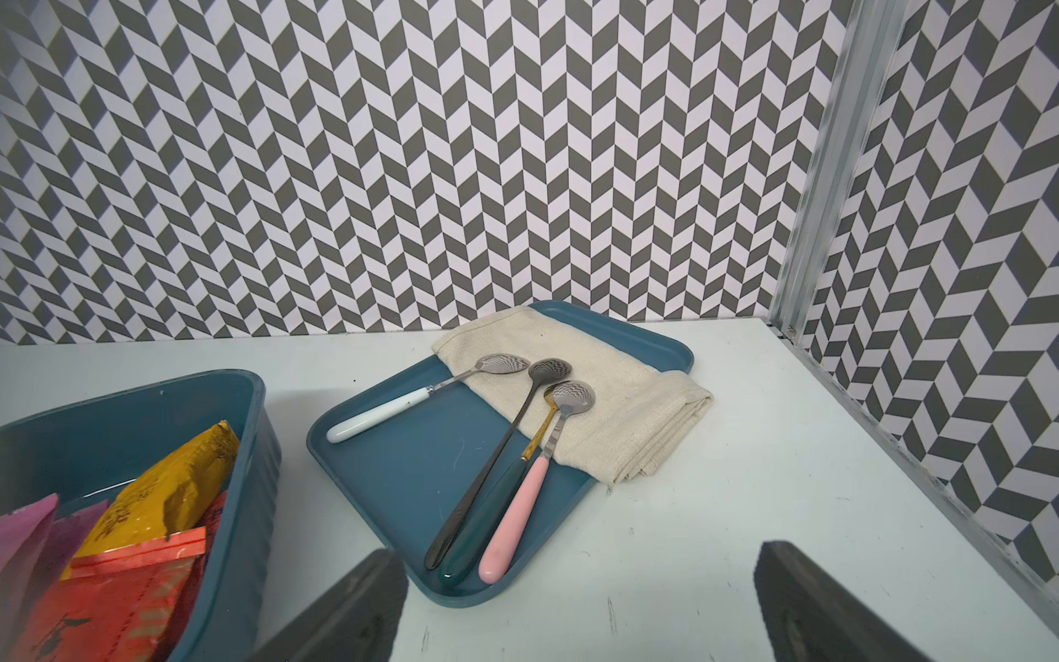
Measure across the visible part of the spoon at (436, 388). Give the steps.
Actual span ≈ 18.6 cm
Edge pixels: (326, 432), (518, 356)
Span in the image = √((518 − 326)² + (432 − 356)²) = 206 px
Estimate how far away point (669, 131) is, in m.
0.406
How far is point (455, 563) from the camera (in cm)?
22.3
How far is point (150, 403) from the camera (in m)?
0.278
